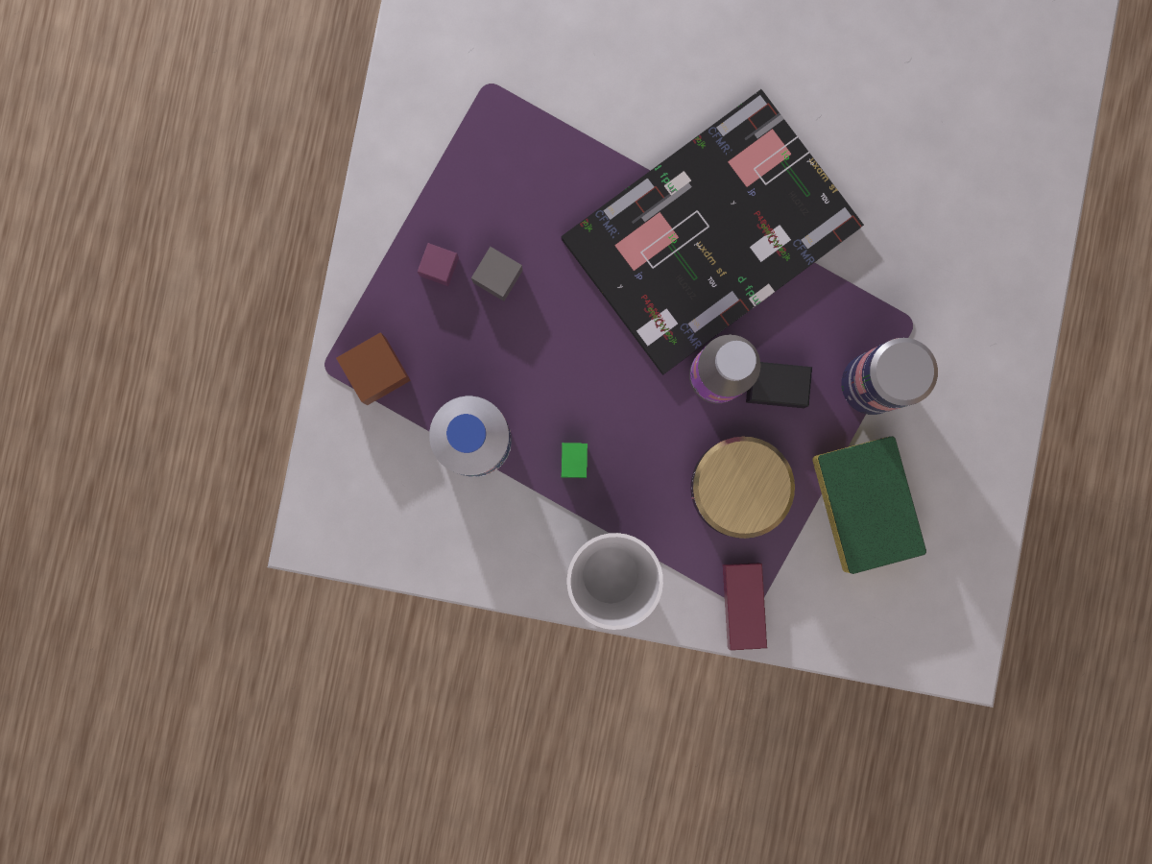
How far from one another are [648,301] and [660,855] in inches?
35.95

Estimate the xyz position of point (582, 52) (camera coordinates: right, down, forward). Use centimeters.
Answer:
(0.5, -32.9, 138.6)

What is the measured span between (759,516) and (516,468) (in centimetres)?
21.0

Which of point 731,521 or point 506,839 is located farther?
point 506,839

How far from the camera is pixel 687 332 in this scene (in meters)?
1.359

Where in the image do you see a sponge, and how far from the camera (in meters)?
(869,505), 1.333 meters

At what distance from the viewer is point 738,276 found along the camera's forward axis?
1.362 m

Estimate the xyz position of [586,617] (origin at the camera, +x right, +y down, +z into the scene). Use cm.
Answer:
(0.8, 14.6, 125.7)

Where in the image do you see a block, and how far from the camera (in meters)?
[781, 386], 1.342 meters

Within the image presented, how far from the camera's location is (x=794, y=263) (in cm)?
136.3

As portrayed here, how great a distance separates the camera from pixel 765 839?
201.0 cm

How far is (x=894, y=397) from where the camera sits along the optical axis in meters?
1.238

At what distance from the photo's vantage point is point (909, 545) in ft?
4.369

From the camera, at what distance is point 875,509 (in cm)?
133.3

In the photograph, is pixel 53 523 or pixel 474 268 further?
pixel 53 523

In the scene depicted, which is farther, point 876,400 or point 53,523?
point 53,523

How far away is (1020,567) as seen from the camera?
2.030 meters

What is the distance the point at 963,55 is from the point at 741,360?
38.1 centimetres

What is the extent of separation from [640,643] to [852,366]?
77.1 centimetres
